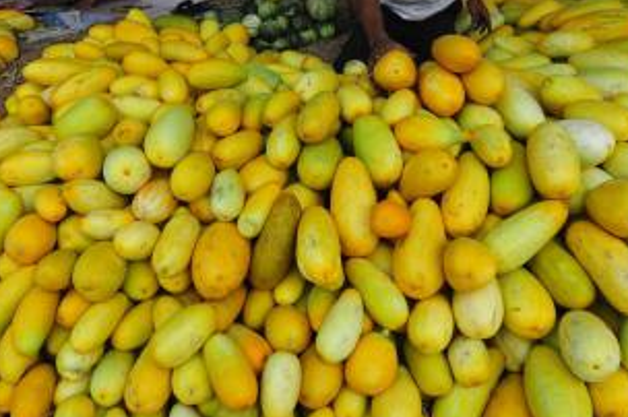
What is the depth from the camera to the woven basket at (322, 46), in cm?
401.2
